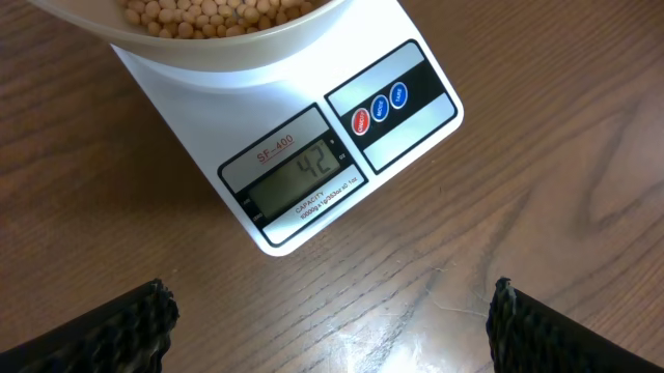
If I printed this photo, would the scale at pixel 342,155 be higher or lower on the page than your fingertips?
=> higher
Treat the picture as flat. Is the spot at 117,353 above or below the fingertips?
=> below
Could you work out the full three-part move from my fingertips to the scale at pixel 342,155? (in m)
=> 0.006 to the right / 0.001 up / 0.116 forward
